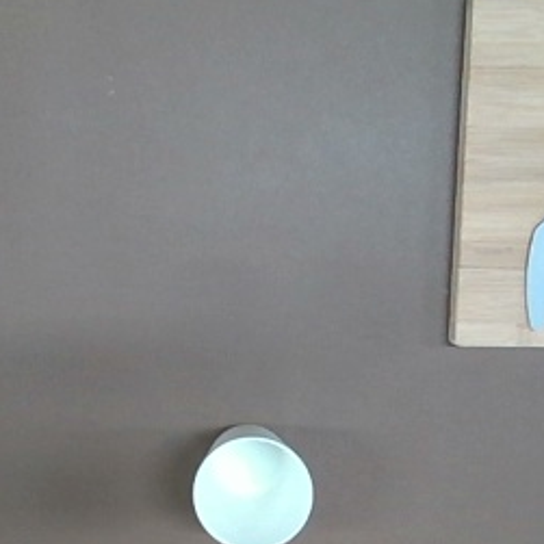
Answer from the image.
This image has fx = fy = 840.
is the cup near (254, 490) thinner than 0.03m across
nope
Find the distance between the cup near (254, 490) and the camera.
about 0.534m
